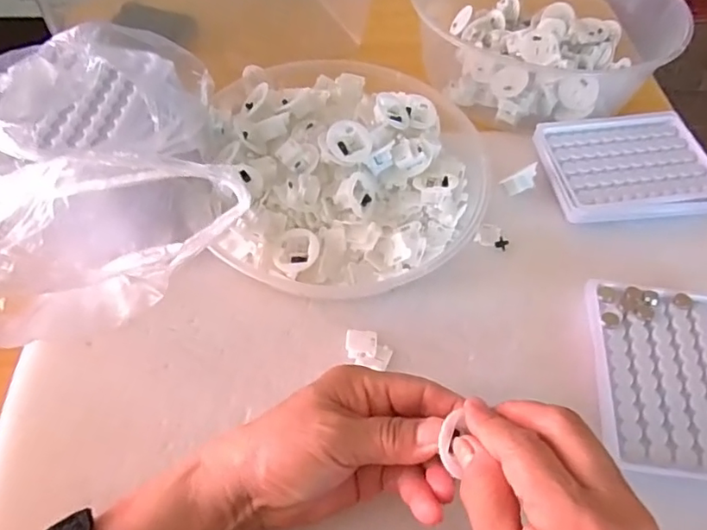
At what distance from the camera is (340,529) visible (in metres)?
0.30

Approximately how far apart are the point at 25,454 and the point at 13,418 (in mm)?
24

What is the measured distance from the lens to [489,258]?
403 mm

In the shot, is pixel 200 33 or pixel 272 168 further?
pixel 200 33

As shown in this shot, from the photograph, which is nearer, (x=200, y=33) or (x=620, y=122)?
(x=620, y=122)

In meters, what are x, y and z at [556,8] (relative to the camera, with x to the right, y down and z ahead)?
(0.204, -0.258, 0.546)

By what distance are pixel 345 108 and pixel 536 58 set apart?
0.19m

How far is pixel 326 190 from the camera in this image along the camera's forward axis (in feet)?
1.32

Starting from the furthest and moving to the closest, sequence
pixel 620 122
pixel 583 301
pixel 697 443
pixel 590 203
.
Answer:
pixel 620 122 → pixel 590 203 → pixel 583 301 → pixel 697 443

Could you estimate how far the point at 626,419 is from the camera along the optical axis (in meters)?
0.33

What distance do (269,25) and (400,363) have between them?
38.1 cm

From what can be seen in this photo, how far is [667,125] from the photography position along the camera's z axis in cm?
46.9

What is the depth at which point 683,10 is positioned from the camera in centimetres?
46.5

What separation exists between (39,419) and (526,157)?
0.41 metres

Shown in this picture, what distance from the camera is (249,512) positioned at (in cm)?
26.4

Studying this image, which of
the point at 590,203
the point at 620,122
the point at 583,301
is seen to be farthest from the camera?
the point at 620,122

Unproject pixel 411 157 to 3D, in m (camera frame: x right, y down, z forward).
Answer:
(0.043, -0.080, 0.403)

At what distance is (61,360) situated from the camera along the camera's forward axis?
0.34 meters

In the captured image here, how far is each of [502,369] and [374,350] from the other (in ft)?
0.28

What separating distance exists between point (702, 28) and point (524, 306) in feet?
6.31

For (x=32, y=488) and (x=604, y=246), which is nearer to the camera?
(x=32, y=488)

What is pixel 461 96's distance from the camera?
502 mm

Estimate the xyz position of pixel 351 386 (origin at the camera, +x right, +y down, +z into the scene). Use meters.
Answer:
(-0.001, 0.063, 0.281)
